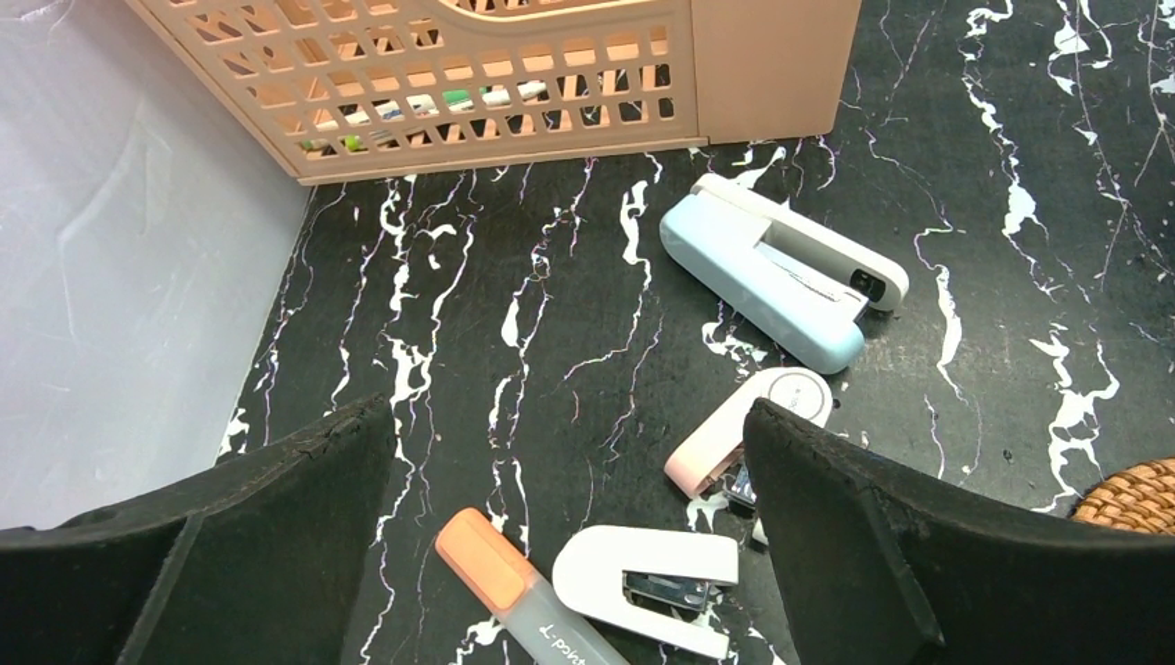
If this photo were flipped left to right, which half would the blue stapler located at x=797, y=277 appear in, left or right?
left

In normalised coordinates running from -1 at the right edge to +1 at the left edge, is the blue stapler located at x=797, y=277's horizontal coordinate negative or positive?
negative

